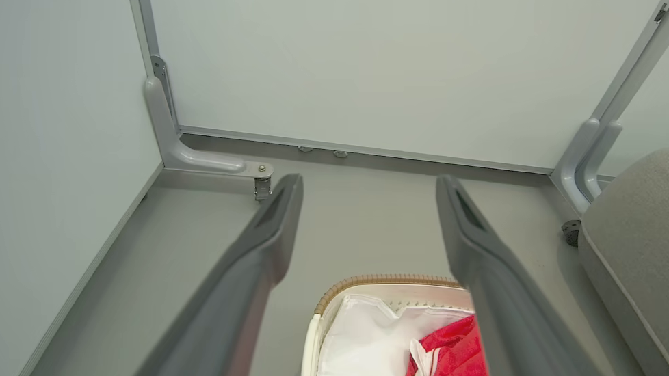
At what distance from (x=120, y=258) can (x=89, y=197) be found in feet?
0.593

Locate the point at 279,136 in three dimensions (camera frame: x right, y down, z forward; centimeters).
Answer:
(-12.8, -12.6, 80.0)

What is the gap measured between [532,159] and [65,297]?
967 millimetres

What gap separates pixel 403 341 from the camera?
49.5cm

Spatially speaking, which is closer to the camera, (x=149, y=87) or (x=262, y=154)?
(x=149, y=87)

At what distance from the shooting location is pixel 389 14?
603mm

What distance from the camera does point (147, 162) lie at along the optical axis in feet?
2.079

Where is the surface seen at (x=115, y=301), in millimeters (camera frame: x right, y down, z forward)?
(-350, 183, 565)

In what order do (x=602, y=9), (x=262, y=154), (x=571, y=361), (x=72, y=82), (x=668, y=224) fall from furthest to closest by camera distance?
(x=262, y=154), (x=602, y=9), (x=668, y=224), (x=72, y=82), (x=571, y=361)

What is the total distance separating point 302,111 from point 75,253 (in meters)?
0.476

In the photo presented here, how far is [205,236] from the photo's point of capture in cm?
67.2

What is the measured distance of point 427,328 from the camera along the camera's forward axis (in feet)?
1.638

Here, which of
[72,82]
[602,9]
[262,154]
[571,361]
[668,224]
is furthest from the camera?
[262,154]

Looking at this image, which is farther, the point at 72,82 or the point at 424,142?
the point at 424,142

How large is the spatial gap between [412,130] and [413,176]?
145mm

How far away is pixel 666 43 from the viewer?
611mm

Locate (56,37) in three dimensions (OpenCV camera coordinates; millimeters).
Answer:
(-314, -169, 375)

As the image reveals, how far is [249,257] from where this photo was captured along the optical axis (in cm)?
7.8

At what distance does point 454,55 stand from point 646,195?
1.385 feet

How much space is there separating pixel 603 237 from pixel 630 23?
17.28 inches

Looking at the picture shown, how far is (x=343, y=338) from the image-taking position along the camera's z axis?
46.6cm

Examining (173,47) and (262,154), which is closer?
(173,47)

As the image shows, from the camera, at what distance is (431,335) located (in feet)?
1.615
